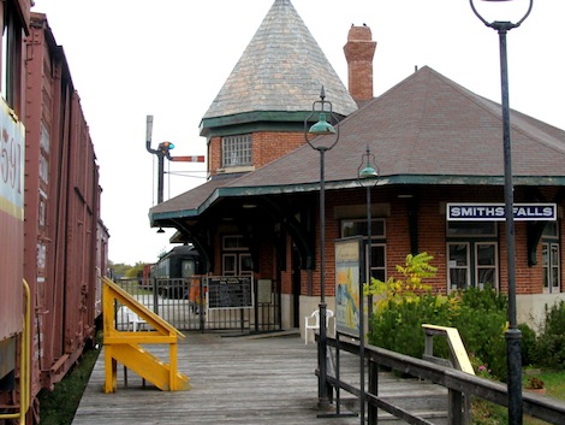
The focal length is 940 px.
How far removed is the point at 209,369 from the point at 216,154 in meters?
14.5

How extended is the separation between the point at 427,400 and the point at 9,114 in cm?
751

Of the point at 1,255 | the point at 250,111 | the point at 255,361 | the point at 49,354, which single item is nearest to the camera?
the point at 1,255

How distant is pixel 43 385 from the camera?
927cm

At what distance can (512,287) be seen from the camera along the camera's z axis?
5811 mm

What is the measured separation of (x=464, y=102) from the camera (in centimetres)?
2357

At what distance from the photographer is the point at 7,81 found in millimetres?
6047

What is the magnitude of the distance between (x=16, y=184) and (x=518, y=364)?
3.52 meters

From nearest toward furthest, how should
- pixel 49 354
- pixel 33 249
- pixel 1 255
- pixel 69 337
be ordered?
pixel 1 255
pixel 33 249
pixel 49 354
pixel 69 337

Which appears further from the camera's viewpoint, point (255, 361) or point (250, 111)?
point (250, 111)

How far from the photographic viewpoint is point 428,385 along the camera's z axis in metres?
12.6

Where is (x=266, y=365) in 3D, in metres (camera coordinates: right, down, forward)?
(-0.27, 2.57, 15.89)

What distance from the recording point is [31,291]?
7.61 metres

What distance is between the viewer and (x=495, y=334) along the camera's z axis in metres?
14.2

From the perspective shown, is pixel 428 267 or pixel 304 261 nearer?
pixel 428 267

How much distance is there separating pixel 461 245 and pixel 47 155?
13.0 metres

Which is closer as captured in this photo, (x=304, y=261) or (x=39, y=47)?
(x=39, y=47)

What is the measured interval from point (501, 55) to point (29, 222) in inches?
158

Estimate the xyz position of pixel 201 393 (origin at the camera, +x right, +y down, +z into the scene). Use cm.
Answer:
(-108, 240, 1257)

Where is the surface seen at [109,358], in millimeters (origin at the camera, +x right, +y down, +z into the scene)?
(-2303, 1942, 12635)

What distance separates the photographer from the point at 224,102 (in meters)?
29.2

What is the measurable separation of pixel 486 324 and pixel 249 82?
1630 cm

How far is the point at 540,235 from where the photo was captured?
20.2 m
